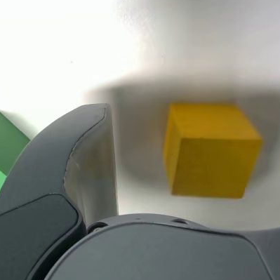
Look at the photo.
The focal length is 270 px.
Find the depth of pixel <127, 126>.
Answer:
17.8 cm
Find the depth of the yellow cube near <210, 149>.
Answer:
13.7 cm
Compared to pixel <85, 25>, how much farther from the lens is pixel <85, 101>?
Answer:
2.4 cm
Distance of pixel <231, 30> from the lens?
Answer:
14.9 cm
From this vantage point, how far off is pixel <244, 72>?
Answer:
16.3 cm
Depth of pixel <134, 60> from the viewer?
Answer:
15.4 cm
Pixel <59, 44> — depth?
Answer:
14.7 cm
